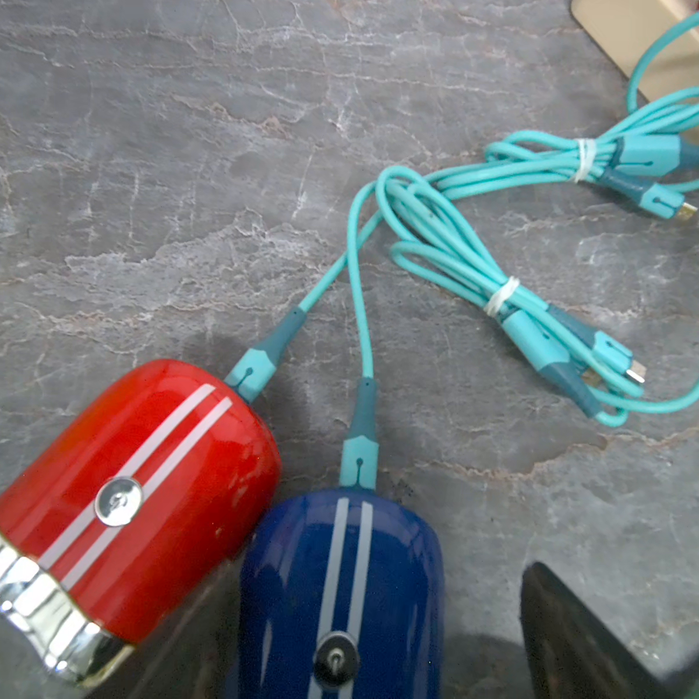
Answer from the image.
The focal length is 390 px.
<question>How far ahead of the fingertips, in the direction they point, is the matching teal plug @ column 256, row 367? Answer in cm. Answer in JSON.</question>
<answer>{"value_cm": 4.3}</answer>
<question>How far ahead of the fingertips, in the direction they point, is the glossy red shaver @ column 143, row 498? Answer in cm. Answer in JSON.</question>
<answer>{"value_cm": 0.8}</answer>
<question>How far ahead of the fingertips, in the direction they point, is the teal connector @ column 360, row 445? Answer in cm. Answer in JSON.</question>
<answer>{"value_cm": 3.1}</answer>
